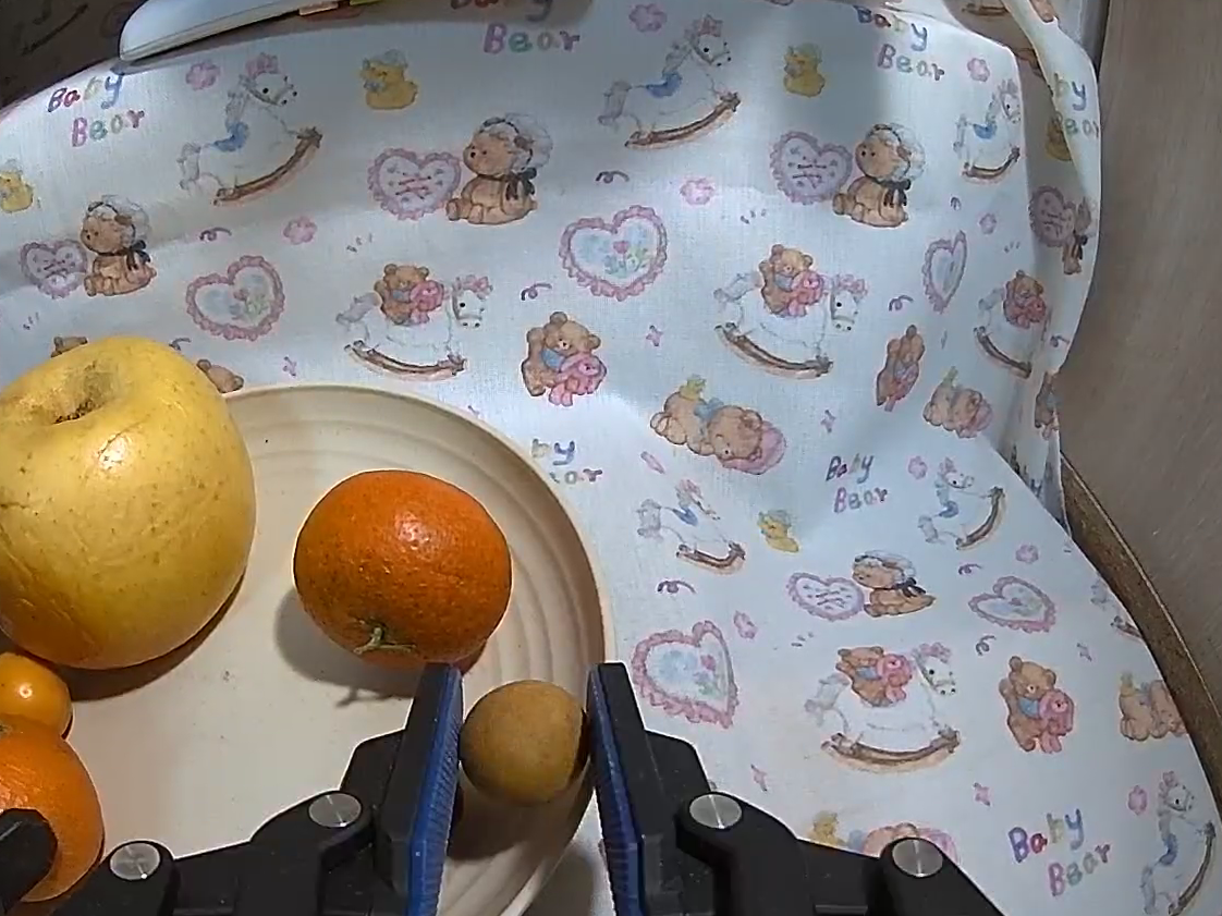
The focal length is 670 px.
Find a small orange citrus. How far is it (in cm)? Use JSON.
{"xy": [400, 559], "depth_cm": 13.7}
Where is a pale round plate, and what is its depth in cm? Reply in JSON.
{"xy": [199, 741], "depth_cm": 15.1}
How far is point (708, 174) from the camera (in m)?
0.195
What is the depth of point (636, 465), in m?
0.227
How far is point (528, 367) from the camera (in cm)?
23.8
